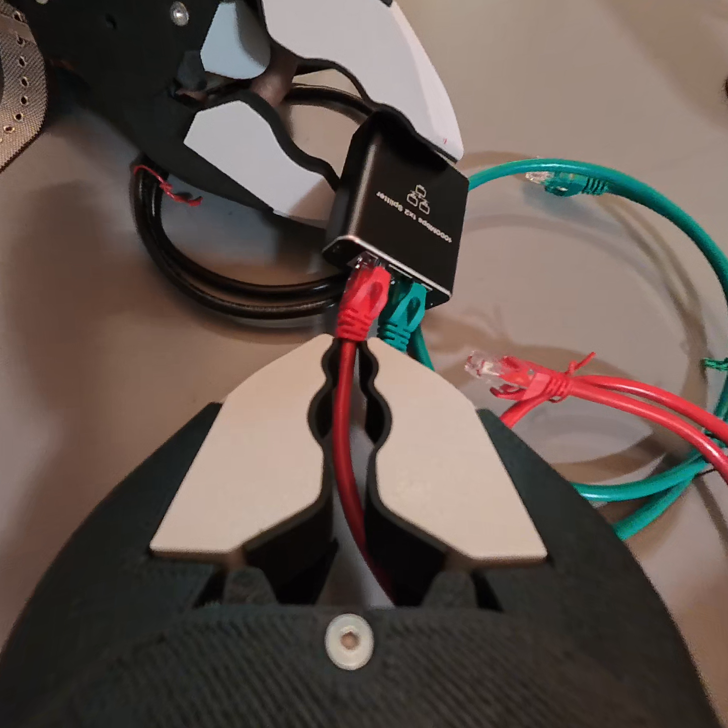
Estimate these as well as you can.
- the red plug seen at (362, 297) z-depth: 13.8 cm
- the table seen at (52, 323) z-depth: 16.3 cm
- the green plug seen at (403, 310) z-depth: 14.7 cm
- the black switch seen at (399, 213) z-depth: 14.9 cm
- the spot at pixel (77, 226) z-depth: 17.9 cm
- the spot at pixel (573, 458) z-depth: 17.8 cm
